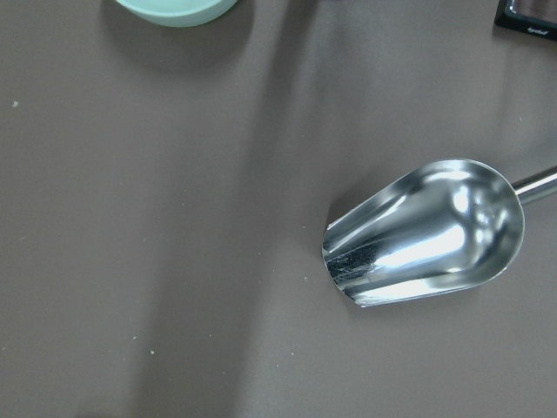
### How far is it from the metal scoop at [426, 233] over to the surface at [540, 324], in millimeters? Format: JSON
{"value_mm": 126}

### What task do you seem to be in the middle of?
Possibly picking up the scoop, but it's not clear.

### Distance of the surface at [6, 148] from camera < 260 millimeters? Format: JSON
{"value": false}

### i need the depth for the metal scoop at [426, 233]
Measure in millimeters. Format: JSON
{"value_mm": 320}

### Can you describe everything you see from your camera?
A shiny metal scoop lies on a plain grey-brown surface, with its handle running off the right side of the view. Part of a pale green rounded object shows at the top left, and the corner of a black object is at the top right. The surface is otherwise mostly empty, with a few small light specks.

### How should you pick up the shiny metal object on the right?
Grip it by its handle.

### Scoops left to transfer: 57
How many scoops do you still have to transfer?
57 scoops

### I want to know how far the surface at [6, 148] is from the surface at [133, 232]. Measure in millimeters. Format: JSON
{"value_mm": 136}

